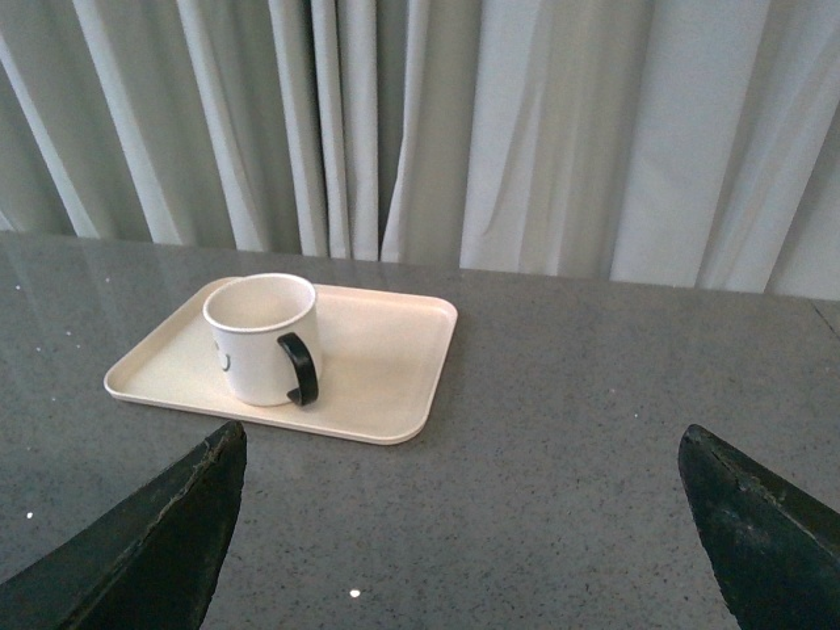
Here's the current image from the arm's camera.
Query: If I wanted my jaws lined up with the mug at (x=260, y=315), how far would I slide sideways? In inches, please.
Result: 6.4 to the left
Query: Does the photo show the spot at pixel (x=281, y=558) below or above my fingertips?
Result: below
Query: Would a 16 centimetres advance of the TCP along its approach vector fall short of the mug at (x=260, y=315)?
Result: yes
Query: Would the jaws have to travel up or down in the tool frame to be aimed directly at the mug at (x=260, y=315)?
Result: down
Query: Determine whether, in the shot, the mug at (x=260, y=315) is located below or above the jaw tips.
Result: above
